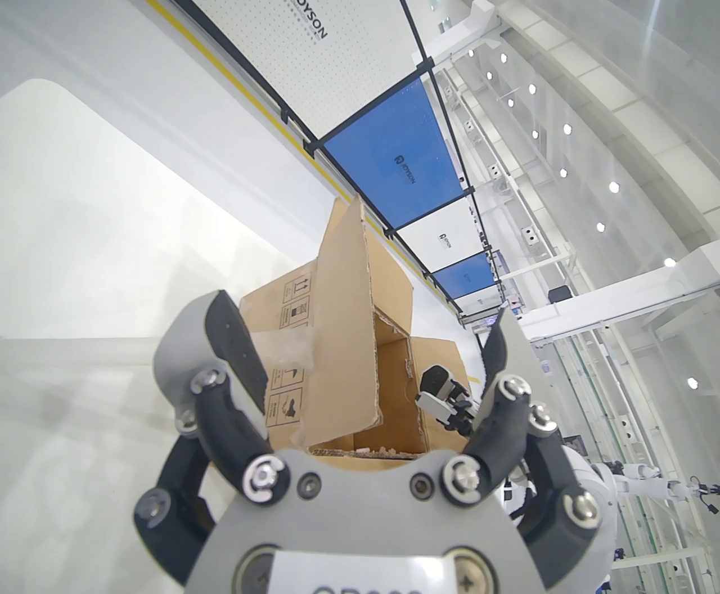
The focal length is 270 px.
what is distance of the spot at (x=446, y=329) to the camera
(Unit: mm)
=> The camera is 4786 mm from the spot at (x=446, y=329).
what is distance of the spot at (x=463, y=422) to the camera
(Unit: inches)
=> About 14.5 in from the camera.
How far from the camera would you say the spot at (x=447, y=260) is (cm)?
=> Its depth is about 428.2 cm.
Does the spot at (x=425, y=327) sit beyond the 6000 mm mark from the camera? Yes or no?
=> No.
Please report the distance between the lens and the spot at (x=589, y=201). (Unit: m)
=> Maybe 7.369 m.
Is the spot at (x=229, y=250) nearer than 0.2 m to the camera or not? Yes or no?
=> No.
